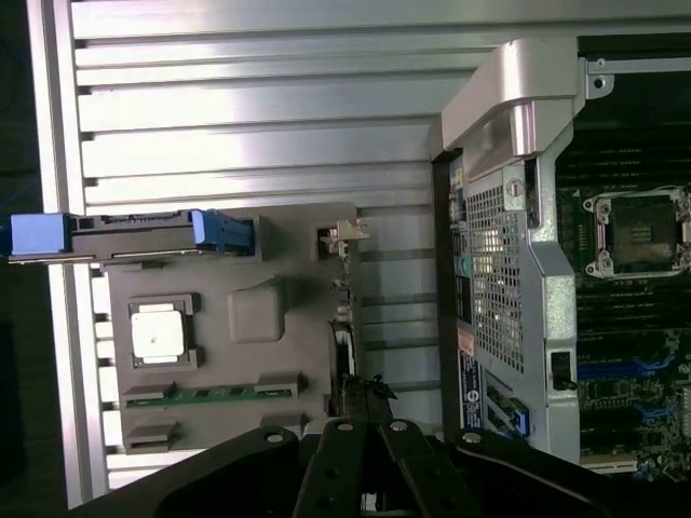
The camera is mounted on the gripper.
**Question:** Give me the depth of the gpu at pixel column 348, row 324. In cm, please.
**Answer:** 30.6

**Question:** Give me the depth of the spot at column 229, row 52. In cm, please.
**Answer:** 36.9

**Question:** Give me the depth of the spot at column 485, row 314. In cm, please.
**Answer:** 29.9

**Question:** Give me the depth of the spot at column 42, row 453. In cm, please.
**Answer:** 125.3

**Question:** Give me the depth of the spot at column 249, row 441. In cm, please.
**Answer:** 9.7

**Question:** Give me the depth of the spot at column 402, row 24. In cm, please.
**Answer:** 37.1

